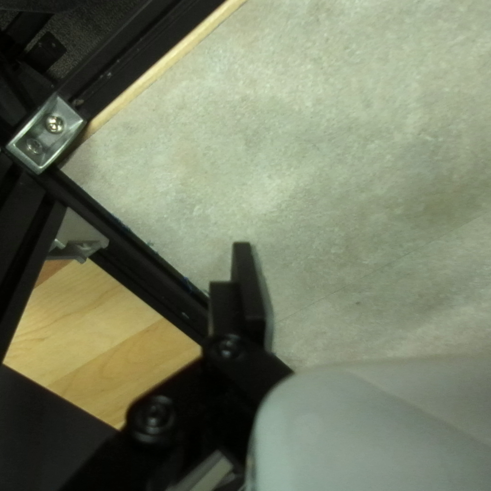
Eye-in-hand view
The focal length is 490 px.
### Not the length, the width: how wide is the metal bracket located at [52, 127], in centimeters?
2.1

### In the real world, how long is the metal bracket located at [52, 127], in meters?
0.034

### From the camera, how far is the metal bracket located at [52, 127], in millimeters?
230

